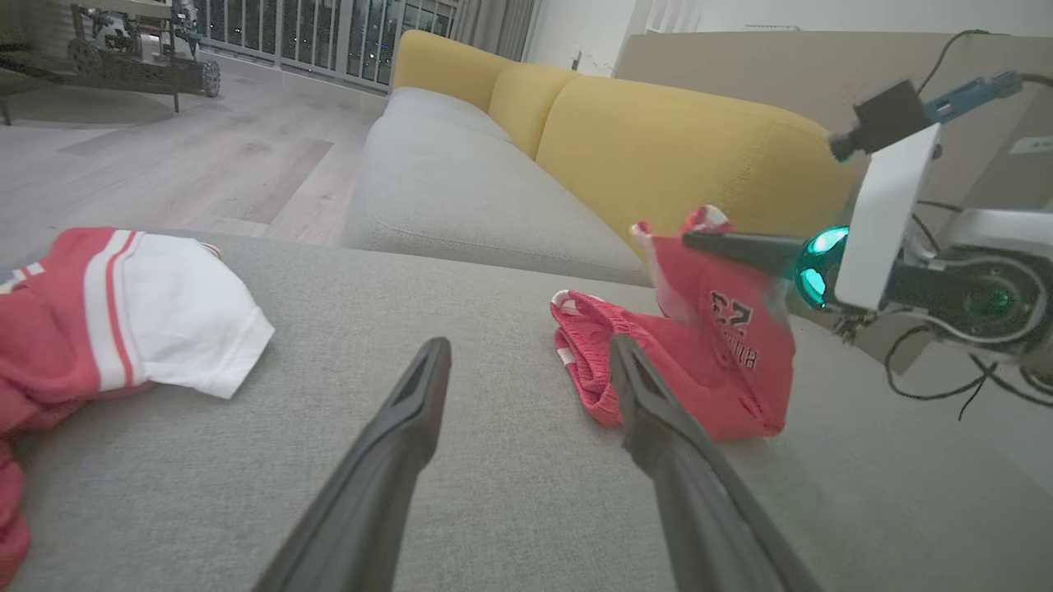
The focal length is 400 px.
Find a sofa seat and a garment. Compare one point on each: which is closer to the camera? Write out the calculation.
Sofa seat: at (455, 200), depth ≈ 70.4 cm
Garment: at (718, 344), depth ≈ 30.4 cm
Compare the depths: 30.4 < 70.4
Closer to the camera: garment
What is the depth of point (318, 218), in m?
1.304
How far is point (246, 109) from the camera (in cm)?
217.7
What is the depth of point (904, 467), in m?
0.351
